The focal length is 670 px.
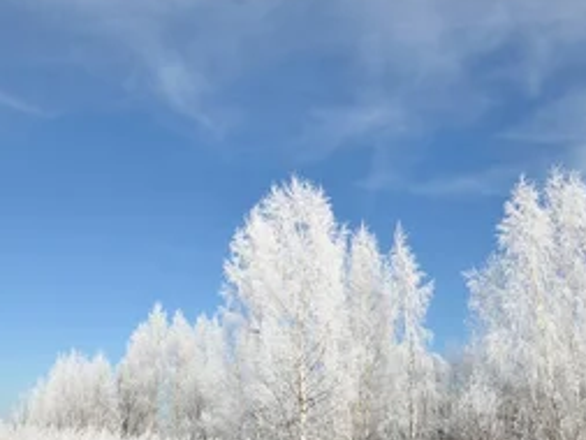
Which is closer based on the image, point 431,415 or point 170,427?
point 431,415

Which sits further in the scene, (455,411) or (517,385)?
(455,411)

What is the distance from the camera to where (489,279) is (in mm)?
27745

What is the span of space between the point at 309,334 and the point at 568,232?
1038 centimetres

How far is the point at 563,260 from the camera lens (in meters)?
26.1

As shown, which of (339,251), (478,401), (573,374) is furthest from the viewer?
(478,401)

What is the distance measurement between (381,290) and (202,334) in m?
28.4

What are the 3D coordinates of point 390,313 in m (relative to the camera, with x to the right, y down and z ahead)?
(4.41, 4.58, 33.94)

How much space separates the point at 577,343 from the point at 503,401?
9.59 metres

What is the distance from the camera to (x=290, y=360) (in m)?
28.4

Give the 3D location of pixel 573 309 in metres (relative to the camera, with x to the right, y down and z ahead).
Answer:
(9.48, 3.15, 25.67)

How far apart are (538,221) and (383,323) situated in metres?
10.6

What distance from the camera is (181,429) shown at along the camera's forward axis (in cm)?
5335

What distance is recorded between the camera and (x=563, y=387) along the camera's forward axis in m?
25.7

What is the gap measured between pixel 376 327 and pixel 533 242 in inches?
416

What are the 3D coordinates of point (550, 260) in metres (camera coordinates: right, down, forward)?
(8.91, 1.49, 26.19)

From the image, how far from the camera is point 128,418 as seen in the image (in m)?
55.3

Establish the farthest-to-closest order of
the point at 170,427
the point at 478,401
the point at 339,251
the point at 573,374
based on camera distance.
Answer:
the point at 170,427
the point at 478,401
the point at 339,251
the point at 573,374

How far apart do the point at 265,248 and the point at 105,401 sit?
127 ft

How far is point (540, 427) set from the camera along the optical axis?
2633 cm

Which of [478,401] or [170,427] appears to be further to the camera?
[170,427]

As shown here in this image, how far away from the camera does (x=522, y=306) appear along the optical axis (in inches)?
1032

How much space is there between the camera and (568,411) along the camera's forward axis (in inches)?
1003
